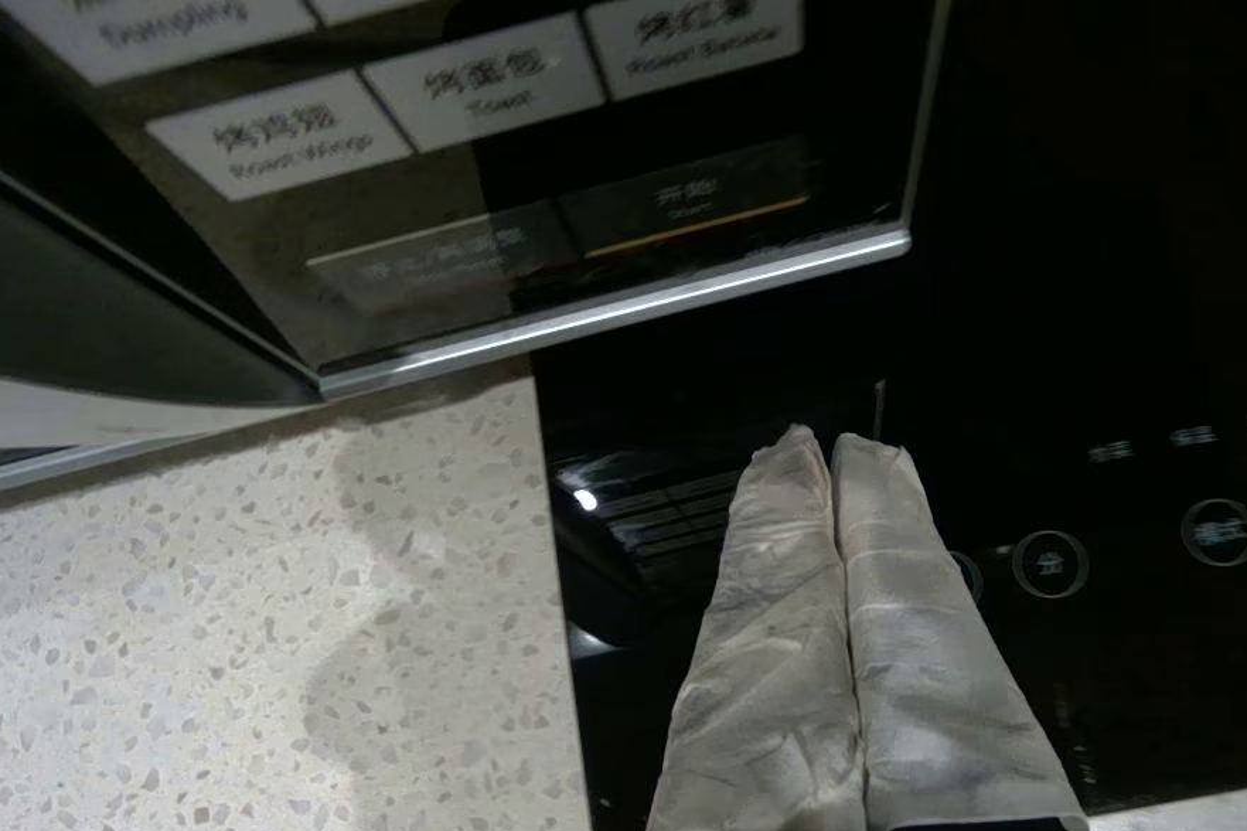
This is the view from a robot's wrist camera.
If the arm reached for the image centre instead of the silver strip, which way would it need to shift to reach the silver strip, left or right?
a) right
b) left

a

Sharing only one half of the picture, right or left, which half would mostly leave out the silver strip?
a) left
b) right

a

